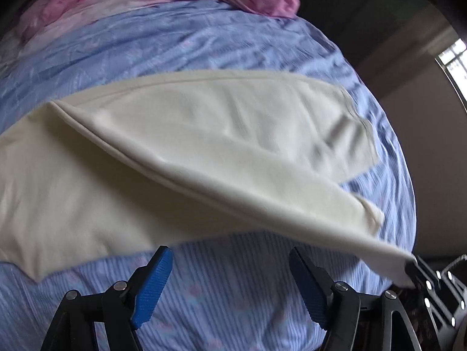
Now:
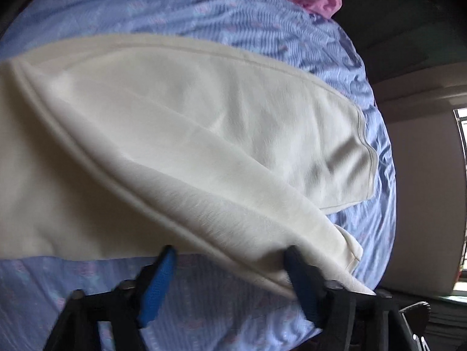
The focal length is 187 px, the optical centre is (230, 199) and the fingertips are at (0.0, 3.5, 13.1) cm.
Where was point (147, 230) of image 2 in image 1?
[190, 216]
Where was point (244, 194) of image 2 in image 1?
[260, 175]
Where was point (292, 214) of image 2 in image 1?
[305, 187]
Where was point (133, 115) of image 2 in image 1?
[161, 133]
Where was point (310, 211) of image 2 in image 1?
[320, 180]
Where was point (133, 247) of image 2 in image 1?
[179, 233]
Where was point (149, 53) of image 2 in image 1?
[157, 90]
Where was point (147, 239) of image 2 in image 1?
[192, 223]
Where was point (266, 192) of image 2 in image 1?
[279, 173]
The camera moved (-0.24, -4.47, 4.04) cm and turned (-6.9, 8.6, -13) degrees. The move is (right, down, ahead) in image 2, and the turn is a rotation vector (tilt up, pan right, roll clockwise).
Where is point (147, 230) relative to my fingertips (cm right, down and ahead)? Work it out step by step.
In image 1: (190, 216)
Lens distortion: small
Without the rotation = (190, 216) rotated by (6.9, -8.6, 13) degrees = (159, 181)
Parallax in y = 181 - 230 = -49 px
Pixels from centre = 181 - 199 = -18 px
Depth = (focal length * move down - pixels from centre * move ahead) / parallax = (187 * (-4.47) - (-18) * 4.04) / (-49) = (-835.89 - (-72.72)) / (-49) = -763.17 / (-49) = 15.6 cm
Right of the camera: about -7.5 cm
Down from the camera: about 2.8 cm
Offset = (right, down, depth) - fingertips = (-7.5, 2.8, 15.6) - (0.0, 3.5, 13.1) = (-7.5, -0.7, 2.5) cm
Between the fingers? no
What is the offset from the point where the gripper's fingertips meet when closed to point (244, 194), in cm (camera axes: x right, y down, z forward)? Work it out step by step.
In image 1: (260, 175)
Lens distortion: small
Without the rotation = (260, 175) rotated by (6.9, -8.6, 13) degrees = (239, 157)
Parallax in y = 157 - 194 = -37 px
Pixels from centre = 157 - 199 = -42 px
Depth = (focal length * move down - pixels from centre * move ahead) / parallax = (187 * (-4.47) - (-42) * 4.04) / (-37) = (-835.89 - (-169.68)) / (-37) = -666.21 / (-37) = 18.0 cm
Right of the camera = (x - centre x) * depth / focal length = (244 - 230) * 18.0 / 187 = 1.3 cm
Down from the camera = (y - centre y) * depth / focal length = (194 - 199) * 18.0 / 187 = -0.5 cm
Offset = (right, down, depth) - fingertips = (1.3, -0.5, 18.0) - (0.0, 3.5, 13.1) = (1.3, -4.0, 4.9) cm
Between the fingers? no
